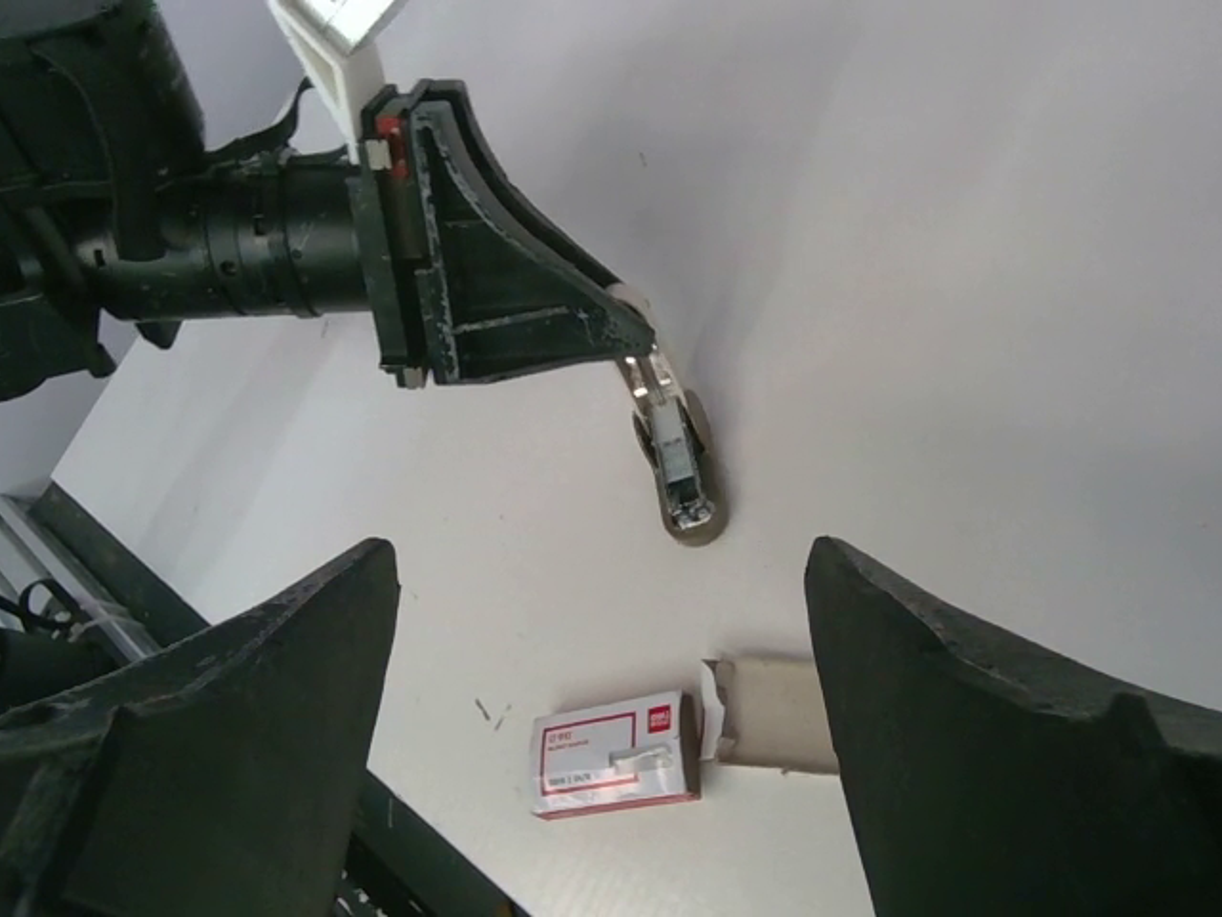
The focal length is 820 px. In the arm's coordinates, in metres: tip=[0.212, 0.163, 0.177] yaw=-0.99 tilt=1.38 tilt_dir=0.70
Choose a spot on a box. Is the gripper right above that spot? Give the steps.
Box: at (617, 749)
Spot straight below the gripper: (866, 696)
Error right in the picture ≈ -0.090 m
Error up in the picture ≈ -0.014 m
Picture right, in the arm's axes = (cos(yaw), sin(yaw)) = (cos(-0.99), sin(-0.99)) = (0.549, -0.836)
Picture up, in the arm's axes = (-sin(yaw), cos(yaw)) = (0.836, 0.549)
Move = error right * picture right + error up * picture up = -0.090 * (0.549, -0.836) + (-0.014) * (0.836, 0.549) = (-0.061, 0.068) m
Goal = tip + move = (0.212, 0.163) + (-0.061, 0.068) = (0.151, 0.231) m
Length of the move = sqrt((-0.061)^2 + 0.068^2) = 0.091 m
Lined up (within 0.02 m)? 0.091 >= 0.02, so no
